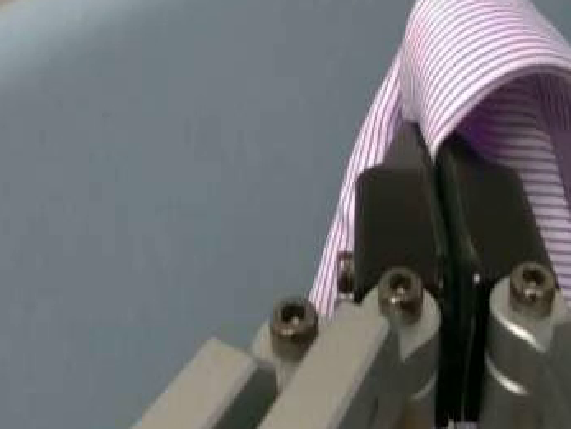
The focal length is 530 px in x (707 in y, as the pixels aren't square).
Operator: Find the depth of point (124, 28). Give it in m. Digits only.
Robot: 0.528
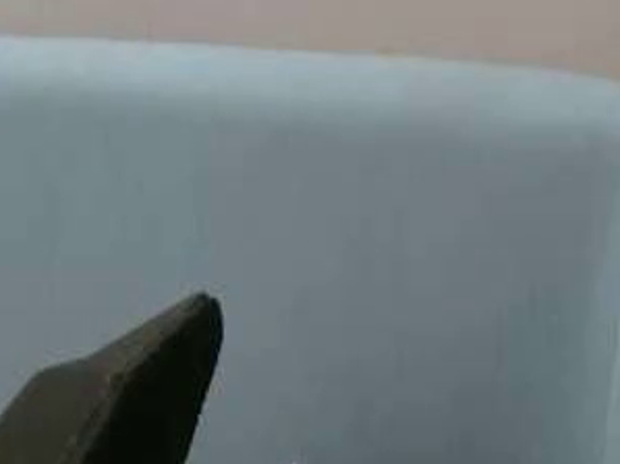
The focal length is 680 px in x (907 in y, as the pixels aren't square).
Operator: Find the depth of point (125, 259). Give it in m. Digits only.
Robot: 0.814
